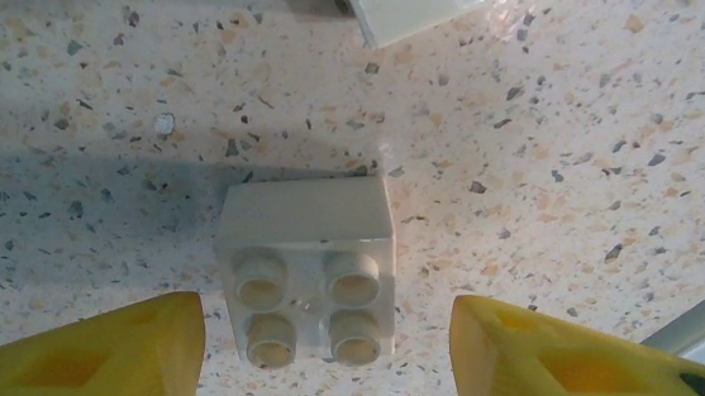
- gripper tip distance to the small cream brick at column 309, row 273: 1.2 cm
